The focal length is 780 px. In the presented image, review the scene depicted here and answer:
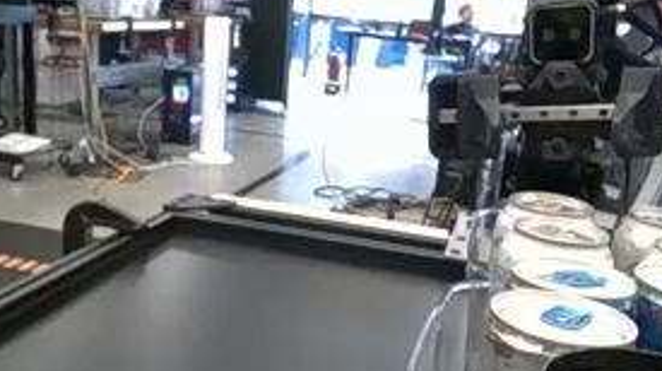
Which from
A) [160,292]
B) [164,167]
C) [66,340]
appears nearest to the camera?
[66,340]

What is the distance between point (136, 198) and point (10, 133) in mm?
1459

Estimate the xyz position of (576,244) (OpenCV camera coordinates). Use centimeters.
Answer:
(13.3, 3.3, 42.5)

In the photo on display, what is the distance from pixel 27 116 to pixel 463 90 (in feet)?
16.591

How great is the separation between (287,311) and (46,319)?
0.619 feet

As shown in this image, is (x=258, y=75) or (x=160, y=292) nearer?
(x=160, y=292)

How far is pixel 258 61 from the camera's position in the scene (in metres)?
5.314

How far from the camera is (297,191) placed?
15.116 ft

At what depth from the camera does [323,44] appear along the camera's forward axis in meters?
5.302

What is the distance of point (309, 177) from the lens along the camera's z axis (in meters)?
4.905

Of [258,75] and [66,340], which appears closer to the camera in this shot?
[66,340]

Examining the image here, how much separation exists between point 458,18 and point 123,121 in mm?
2370

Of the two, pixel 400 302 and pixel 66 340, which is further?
pixel 400 302

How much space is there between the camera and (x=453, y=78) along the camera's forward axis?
1.924 ft

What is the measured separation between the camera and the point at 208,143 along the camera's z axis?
5.415m

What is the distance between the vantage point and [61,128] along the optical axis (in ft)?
17.679

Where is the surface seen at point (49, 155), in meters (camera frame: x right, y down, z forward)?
(-1.781, -0.182, 4.954)

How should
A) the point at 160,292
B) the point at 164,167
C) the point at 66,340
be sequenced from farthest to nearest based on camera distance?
the point at 164,167 → the point at 160,292 → the point at 66,340

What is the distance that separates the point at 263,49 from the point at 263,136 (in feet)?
2.514

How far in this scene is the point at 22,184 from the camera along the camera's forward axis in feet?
14.574

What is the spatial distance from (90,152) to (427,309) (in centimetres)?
464.2

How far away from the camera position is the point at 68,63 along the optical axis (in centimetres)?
542.9

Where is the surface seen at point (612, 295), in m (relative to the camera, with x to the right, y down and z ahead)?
(0.110, 0.043, 0.304)
